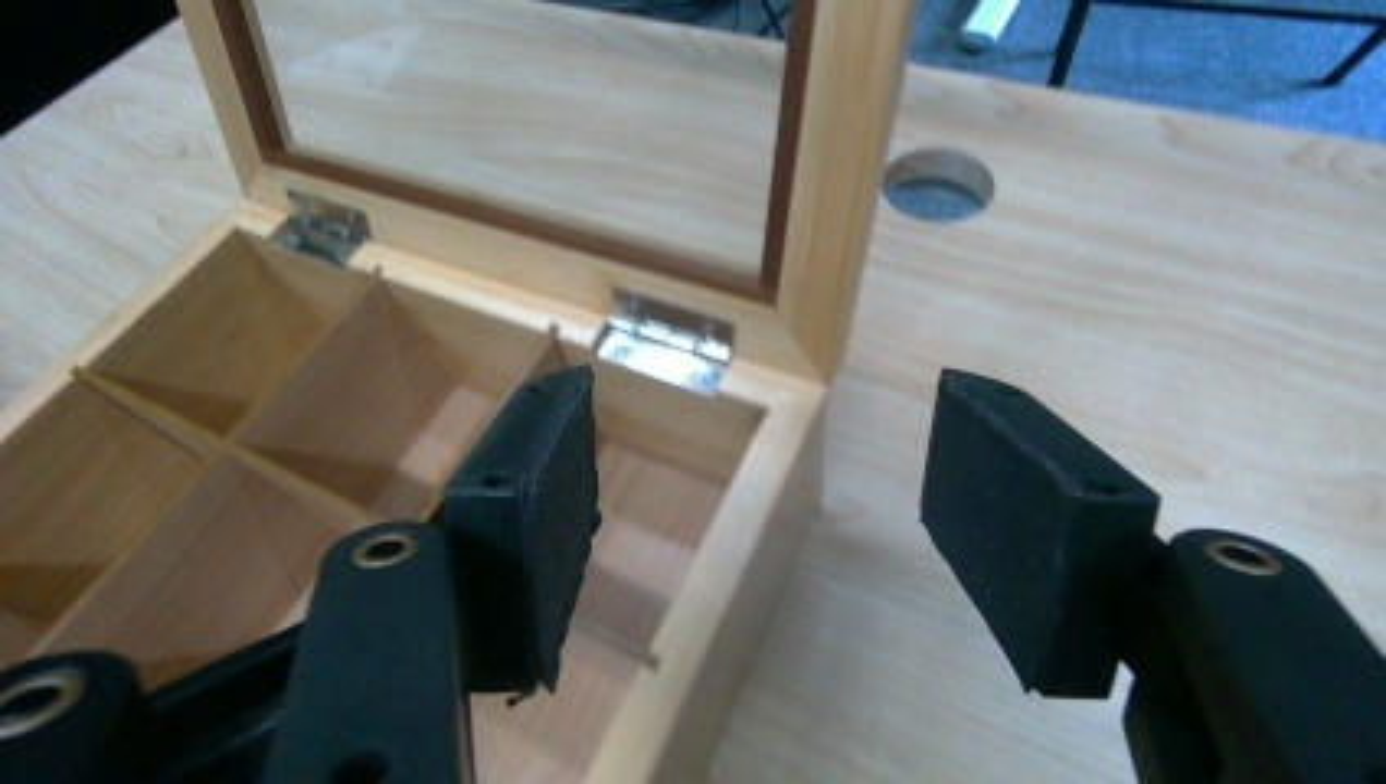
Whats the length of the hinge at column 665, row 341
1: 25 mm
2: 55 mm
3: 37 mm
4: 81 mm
3: 37 mm
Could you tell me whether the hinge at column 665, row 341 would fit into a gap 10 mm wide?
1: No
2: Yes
1: No
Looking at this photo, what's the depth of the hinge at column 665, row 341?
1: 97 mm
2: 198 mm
2: 198 mm
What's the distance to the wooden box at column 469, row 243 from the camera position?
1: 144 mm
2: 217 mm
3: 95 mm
2: 217 mm
